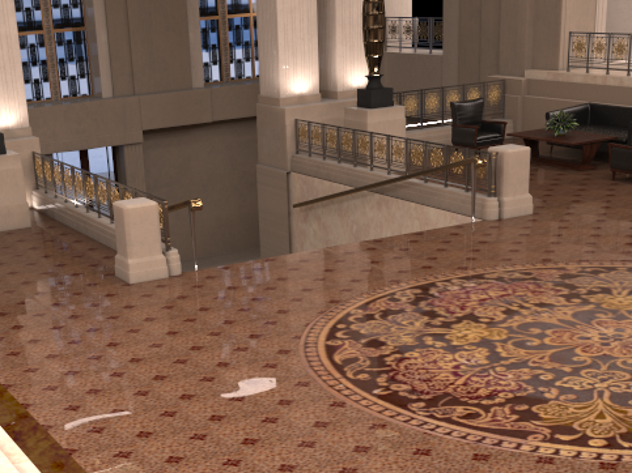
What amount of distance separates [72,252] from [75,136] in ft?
34.1

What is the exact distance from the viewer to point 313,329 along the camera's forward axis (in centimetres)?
1035

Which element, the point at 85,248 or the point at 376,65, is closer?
the point at 85,248

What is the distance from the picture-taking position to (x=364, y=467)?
7.34 metres

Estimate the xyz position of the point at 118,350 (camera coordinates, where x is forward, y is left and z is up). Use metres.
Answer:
(9.93, 1.71, -0.97)

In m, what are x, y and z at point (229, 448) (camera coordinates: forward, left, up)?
(7.70, 0.58, -1.43)

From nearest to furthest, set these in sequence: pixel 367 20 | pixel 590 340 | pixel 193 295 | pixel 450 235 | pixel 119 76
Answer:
1. pixel 590 340
2. pixel 193 295
3. pixel 450 235
4. pixel 367 20
5. pixel 119 76

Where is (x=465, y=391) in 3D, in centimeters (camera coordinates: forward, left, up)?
(868, -112, -115)

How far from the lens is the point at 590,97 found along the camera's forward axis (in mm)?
19486

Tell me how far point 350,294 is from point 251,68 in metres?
15.8

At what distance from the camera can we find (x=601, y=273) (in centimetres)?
1185

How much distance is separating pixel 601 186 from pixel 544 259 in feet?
13.6

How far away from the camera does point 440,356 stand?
951 cm

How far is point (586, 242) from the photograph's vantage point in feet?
43.1

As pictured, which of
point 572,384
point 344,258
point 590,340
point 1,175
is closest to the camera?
point 572,384

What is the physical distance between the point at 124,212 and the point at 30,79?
12.9 meters

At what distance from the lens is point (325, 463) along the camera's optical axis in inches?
292

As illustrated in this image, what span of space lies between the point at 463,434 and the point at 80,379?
3231mm

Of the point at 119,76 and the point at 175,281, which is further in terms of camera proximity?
the point at 119,76

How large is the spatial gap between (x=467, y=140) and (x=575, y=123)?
6.12 feet

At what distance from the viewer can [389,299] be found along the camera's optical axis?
11220 millimetres

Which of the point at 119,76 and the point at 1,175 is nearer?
the point at 1,175

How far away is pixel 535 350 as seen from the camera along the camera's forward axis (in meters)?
9.55
